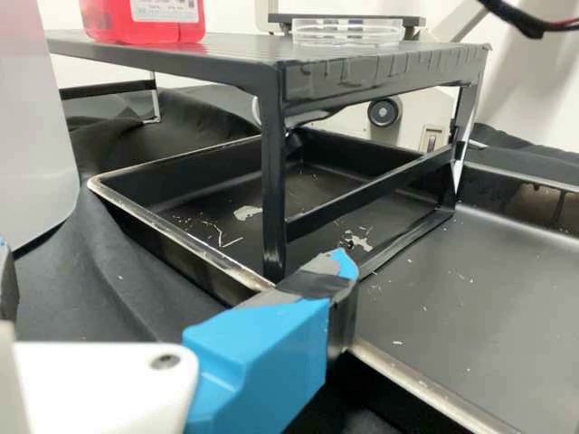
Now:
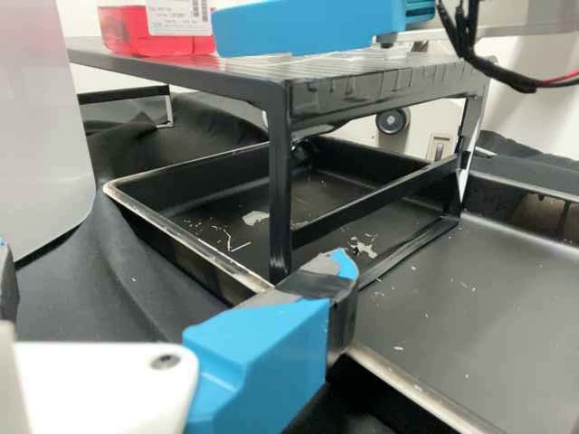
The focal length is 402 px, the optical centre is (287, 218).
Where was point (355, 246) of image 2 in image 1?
[350, 239]
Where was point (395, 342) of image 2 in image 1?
[395, 337]
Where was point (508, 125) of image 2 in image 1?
[499, 117]
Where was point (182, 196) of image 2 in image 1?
[170, 191]
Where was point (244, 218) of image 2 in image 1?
[235, 213]
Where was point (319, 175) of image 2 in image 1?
[312, 169]
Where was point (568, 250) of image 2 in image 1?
[565, 239]
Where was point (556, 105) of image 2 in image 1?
[548, 94]
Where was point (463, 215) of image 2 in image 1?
[458, 207]
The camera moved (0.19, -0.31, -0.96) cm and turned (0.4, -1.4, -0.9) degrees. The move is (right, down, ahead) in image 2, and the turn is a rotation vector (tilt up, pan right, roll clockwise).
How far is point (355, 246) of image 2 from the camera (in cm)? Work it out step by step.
Match in image 1: (350, 239)
Lens distortion: small
Without the rotation = (350, 239) rotated by (-0.4, 1.4, 0.9) degrees = (360, 243)
Shift in x = 360 - 355 = 5 px, too small to triangulate
Depth ≈ 34.9 cm
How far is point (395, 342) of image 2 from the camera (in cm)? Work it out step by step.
Match in image 1: (395, 337)
Lens distortion: small
Without the rotation = (395, 337) rotated by (-0.4, 1.4, 0.9) degrees = (404, 343)
Shift in x = 404 - 395 = 9 px, too small to triangulate
Depth ≈ 24.7 cm
